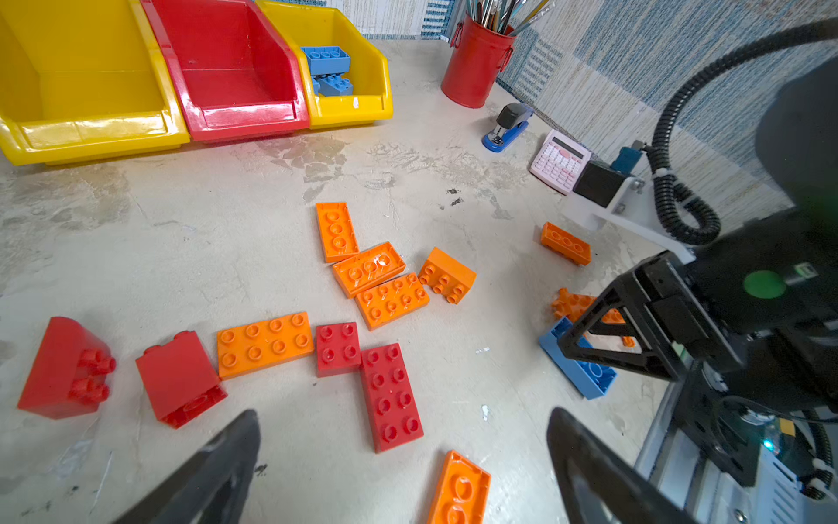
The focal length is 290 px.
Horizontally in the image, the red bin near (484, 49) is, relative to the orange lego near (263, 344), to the right.
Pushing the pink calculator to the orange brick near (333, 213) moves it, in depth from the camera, closer
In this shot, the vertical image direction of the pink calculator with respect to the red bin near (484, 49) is down.
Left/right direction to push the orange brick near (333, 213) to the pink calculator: right.
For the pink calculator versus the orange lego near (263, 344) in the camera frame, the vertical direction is up.
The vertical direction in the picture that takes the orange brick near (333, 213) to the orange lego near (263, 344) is down.
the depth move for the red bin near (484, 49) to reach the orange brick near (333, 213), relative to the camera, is closer
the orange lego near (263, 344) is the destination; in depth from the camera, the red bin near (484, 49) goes closer
